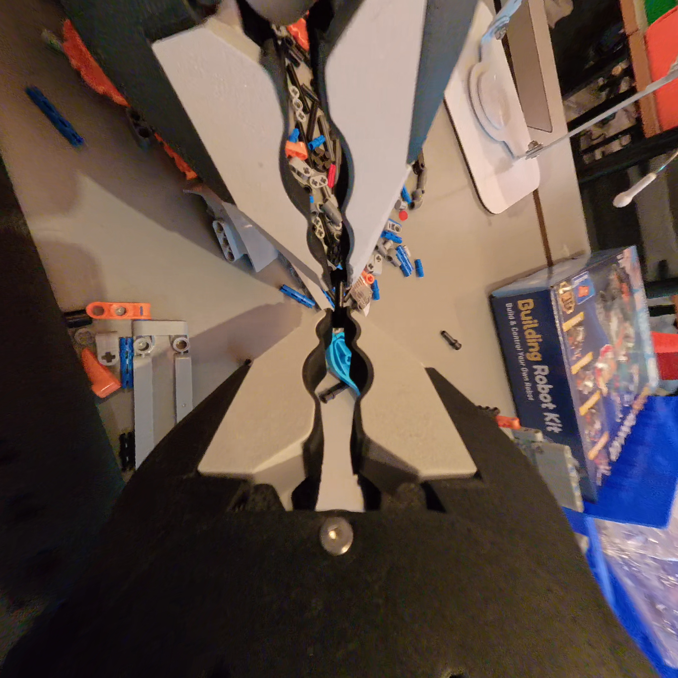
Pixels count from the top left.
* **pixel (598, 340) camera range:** 12.1 in
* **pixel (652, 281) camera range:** 39.4 in
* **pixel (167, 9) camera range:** 2.4 in
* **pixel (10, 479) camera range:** 4.0 in
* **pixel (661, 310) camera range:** 55.5 in
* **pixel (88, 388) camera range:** 4.9 in
